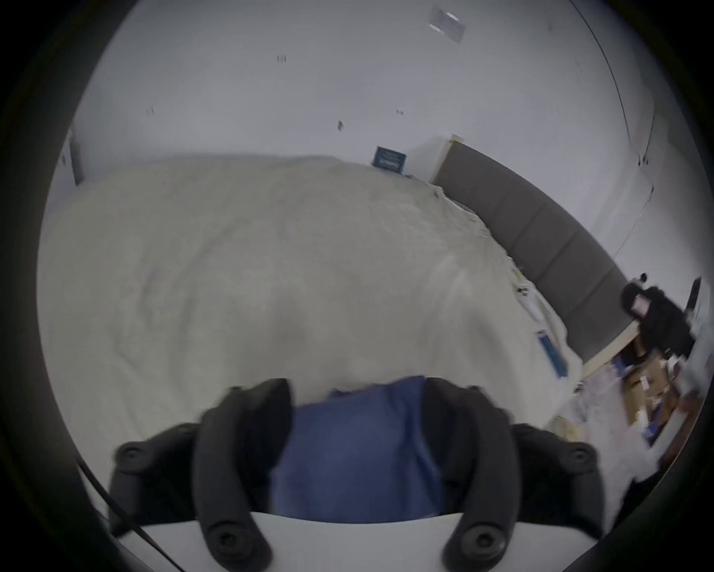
Query: Can you tell me which is farther away, the spot at pixel (533,327) or the spot at pixel (176,242)?
Result: The spot at pixel (533,327).
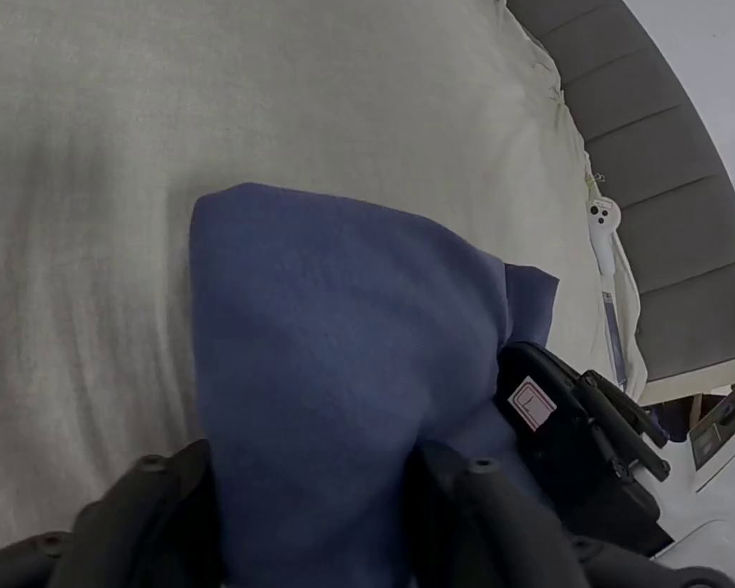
Query: Can you tell me which is farther away, the spot at pixel (614,434) or the spot at pixel (6,486)?
Result: The spot at pixel (614,434).
